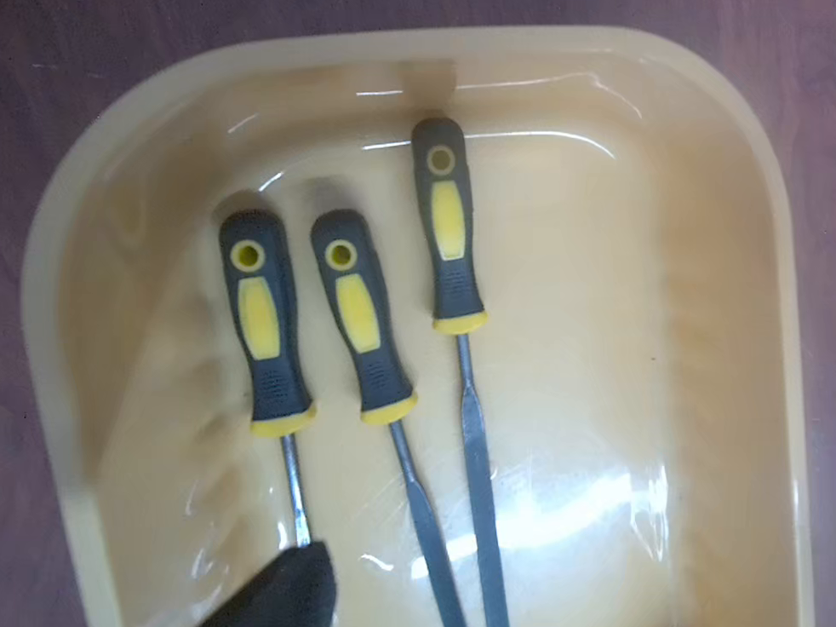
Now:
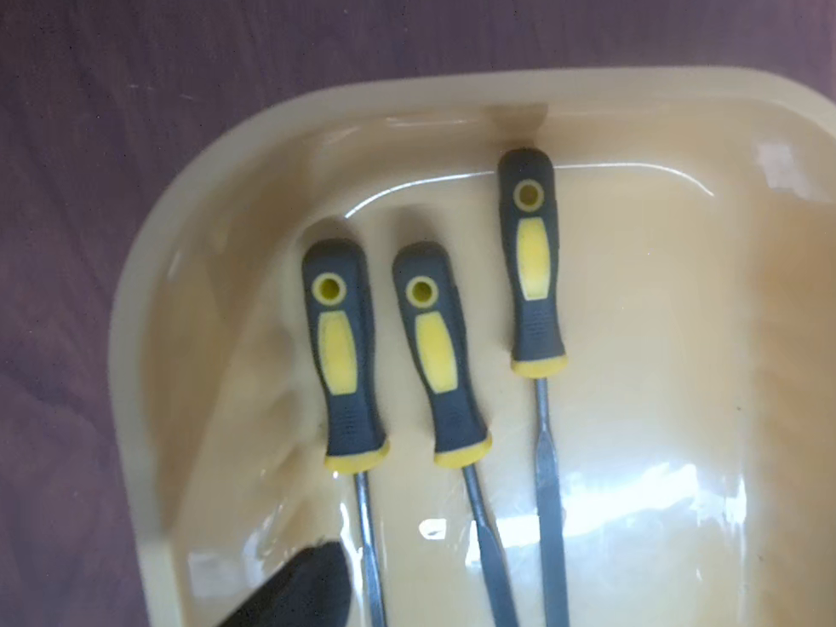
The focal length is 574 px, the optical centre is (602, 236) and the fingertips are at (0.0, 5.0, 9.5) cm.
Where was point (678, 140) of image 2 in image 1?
[581, 107]
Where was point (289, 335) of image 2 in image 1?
[208, 305]
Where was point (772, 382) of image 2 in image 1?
[682, 332]
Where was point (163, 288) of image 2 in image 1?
[79, 243]
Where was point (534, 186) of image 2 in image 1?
[446, 151]
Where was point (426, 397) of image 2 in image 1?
[350, 358]
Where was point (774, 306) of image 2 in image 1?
[678, 259]
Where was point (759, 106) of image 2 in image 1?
[648, 67]
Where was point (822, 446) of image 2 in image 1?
[725, 382]
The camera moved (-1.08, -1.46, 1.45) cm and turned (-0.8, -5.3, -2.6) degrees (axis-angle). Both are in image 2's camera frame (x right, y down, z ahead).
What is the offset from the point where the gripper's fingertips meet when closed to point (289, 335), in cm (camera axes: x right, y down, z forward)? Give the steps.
Same point in image 1: (208, 305)
Lens distortion: small
Without the rotation = (208, 305) rotated by (0.8, 5.3, 2.6) degrees = (280, 278)
Shift in y = 278 - 335 = -57 px
Pixels from centre = 278 - 236 = 42 px
Depth = (focal length * move down - pixels from centre * move ahead) / shift = (574 * (-1.46) - 42 * 1.45) / (-57) = (-838.04 - 60.9) / (-57) = -898.94 / (-57) = 15.8 cm
Right of the camera ~ -8.6 cm
Down from the camera ~ 2.5 cm
Offset = (right, down, depth) - fingertips = (-8.6, 2.5, 15.8) - (0.0, 5.0, 9.5) = (-8.6, -2.5, 6.3) cm
Between the fingers? no
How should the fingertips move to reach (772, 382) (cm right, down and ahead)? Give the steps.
Same point in image 1: (682, 332)
Lens distortion: small
Without the rotation = (682, 332) rotated by (0.8, 5.3, 2.6) degrees = (732, 330)
Shift in y = 330 - 382 = -52 px
Pixels from centre = 330 - 236 = 94 px
Depth = (focal length * move down - pixels from centre * move ahead) / shift = (574 * (-1.46) - 94 * 1.45) / (-52) = (-838.04 - 136.3) / (-52) = -974.34 / (-52) = 18.7 cm
Right of the camera ~ 5.6 cm
Down from the camera ~ 4.5 cm
Offset = (right, down, depth) - fingertips = (5.6, 4.5, 18.7) - (0.0, 5.0, 9.5) = (5.6, -0.5, 9.2) cm
Between the fingers? no
